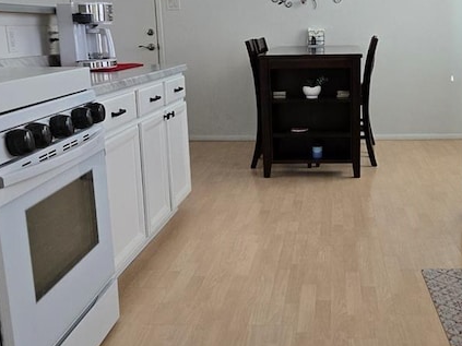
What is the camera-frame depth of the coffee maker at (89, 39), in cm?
288.9
